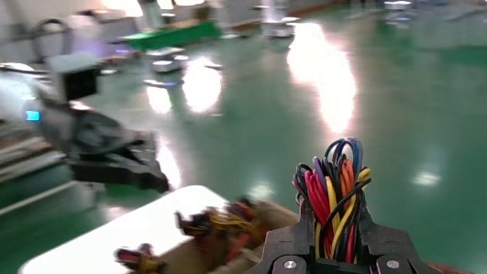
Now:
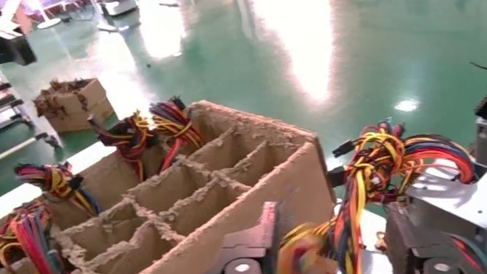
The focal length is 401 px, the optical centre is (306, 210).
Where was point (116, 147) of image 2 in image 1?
[192, 237]
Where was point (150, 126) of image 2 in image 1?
[224, 222]
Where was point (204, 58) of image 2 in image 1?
[238, 117]
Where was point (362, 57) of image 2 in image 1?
[389, 134]
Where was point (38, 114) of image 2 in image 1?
hidden
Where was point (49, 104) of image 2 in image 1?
hidden
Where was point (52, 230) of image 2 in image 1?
out of view
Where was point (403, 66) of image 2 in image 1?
[427, 147]
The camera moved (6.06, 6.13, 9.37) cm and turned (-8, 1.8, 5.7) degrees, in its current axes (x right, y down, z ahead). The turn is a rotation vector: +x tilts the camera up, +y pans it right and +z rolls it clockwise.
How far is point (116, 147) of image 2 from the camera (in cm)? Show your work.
Match in image 1: (192, 237)
Lens distortion: small
Without the rotation = (192, 237) rotated by (8, -1.8, -5.7) degrees = (179, 193)
Disparity in x = 179 - 116 = 63 px
Pixels from centre = 179 - 306 = -127 px
Depth = (focal length × move right - pixels from centre × move ahead) / disparity = (401 × 6.06 - (-127) × 9.37) / 63 = (2430.06 - (-1189.99)) / 63 = 3620.05 / 63 = 57.5 cm
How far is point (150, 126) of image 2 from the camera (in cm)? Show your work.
Match in image 1: (224, 222)
Lens distortion: small
Without the rotation = (224, 222) rotated by (8, -1.8, -5.7) degrees = (209, 175)
Disparity in x = 209 - 150 = 59 px
Pixels from centre = 209 - 306 = -97 px
Depth = (focal length × move right - pixels from centre × move ahead) / disparity = (401 × 6.06 - (-97) × 9.37) / 59 = (2430.06 - (-908.89)) / 59 = 3338.95 / 59 = 56.6 cm
